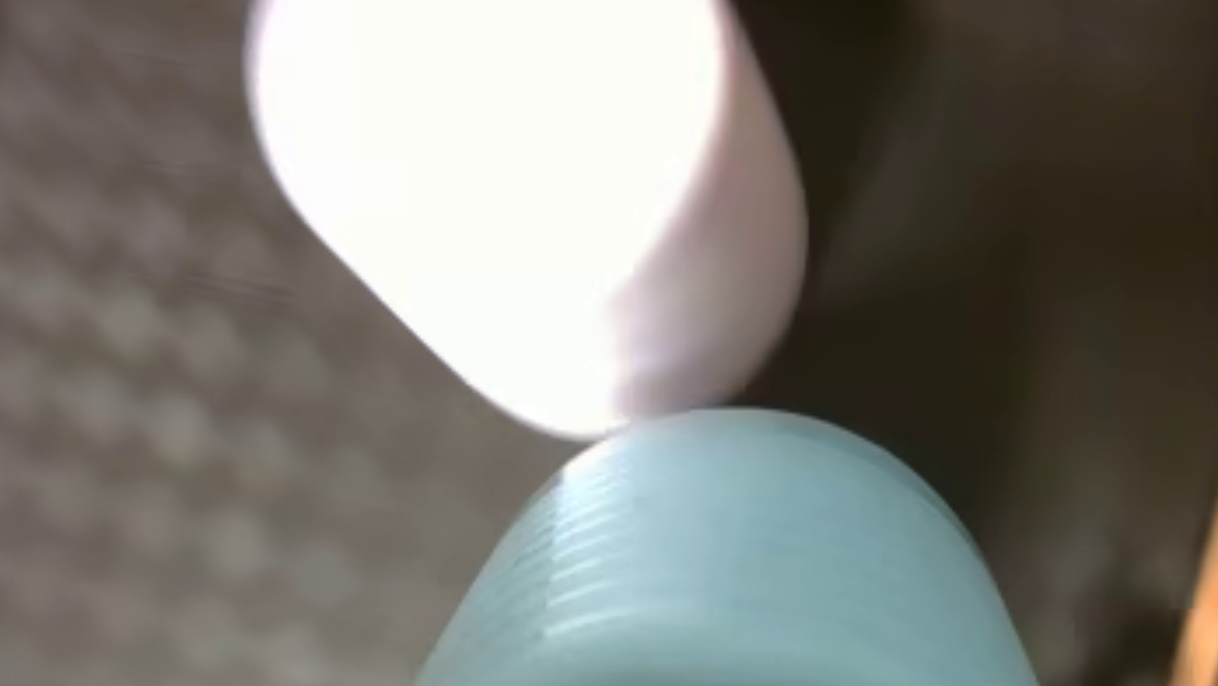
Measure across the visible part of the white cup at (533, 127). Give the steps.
Physical span ≈ 5.7 cm
Edges: (312, 226), (741, 36)
Span in the image = √((741 - 312)² + (226 - 36)²) = 469 px
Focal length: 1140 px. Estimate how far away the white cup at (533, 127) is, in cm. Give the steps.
Depth = focal length × physical span / span in the image = 1140 × 5.7 / 469 = 13.9 cm
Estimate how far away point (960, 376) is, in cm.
21.1
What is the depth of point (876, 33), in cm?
21.5
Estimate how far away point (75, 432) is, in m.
0.22
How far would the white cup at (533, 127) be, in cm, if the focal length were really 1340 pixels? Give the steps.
Depth = focal length × physical span / span in the image = 1340 × 5.7 / 469 = 16.3 cm
